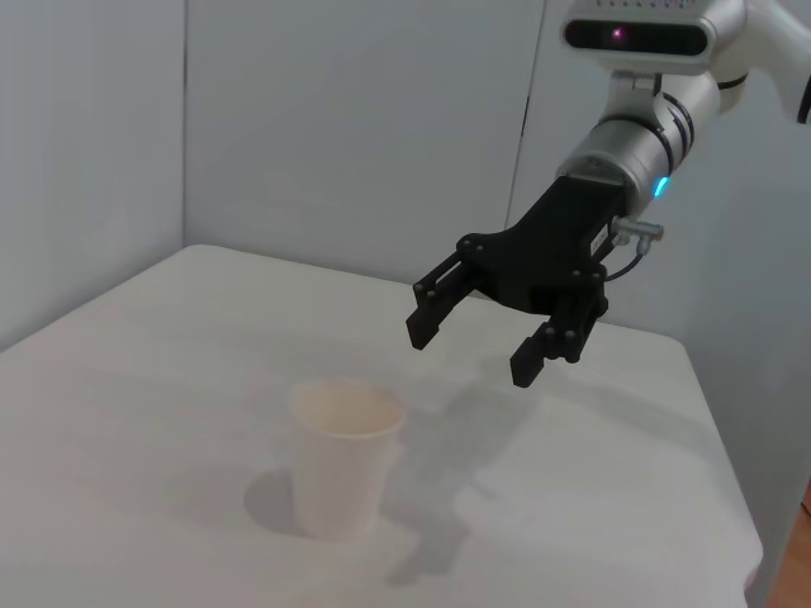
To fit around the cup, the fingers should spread 62 millimeters.
